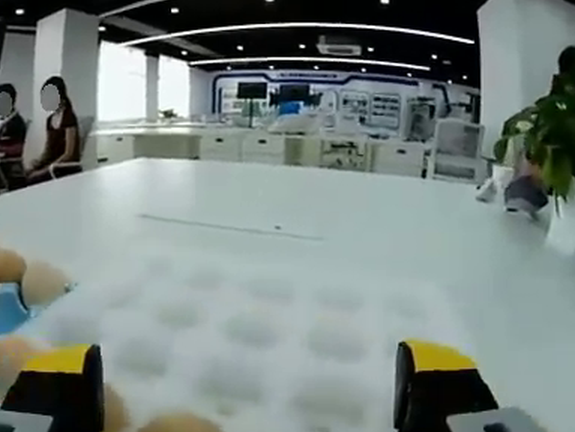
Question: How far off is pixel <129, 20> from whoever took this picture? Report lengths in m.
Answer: 4.41 m

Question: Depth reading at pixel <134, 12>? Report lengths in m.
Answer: 4.11 m

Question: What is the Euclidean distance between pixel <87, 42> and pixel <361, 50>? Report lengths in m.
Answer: 4.91 m

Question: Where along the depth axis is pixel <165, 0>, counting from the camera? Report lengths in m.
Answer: 3.80 m

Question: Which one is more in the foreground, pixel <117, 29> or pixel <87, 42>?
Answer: pixel <87, 42>

